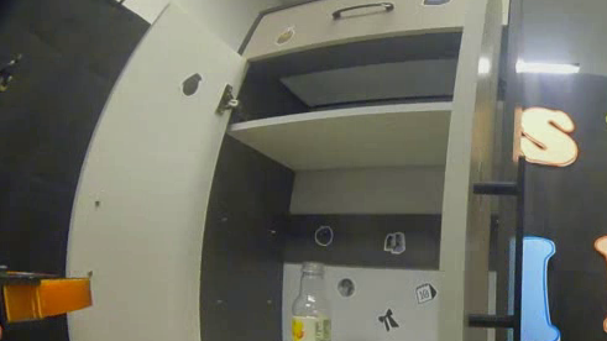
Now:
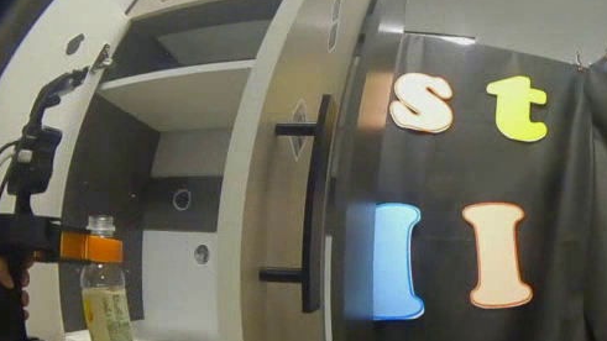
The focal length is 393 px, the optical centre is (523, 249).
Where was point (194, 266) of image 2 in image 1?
[338, 298]
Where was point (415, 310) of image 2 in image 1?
[553, 339]
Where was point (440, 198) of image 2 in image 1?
[573, 230]
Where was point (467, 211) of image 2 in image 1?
[599, 243]
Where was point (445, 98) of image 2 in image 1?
[568, 131]
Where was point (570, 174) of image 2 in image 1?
out of view
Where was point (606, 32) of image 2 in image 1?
out of view
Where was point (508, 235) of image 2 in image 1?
out of view
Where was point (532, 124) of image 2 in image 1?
out of view
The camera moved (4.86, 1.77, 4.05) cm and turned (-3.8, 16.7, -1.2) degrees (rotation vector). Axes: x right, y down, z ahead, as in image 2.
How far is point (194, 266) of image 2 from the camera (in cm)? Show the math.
Match in image 1: (338, 298)
Lens distortion: too large to triangulate
Estimated depth ≈ 57.8 cm
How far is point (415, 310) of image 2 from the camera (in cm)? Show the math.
Match in image 1: (553, 339)
Lens distortion: too large to triangulate
Estimated depth ≈ 87.4 cm
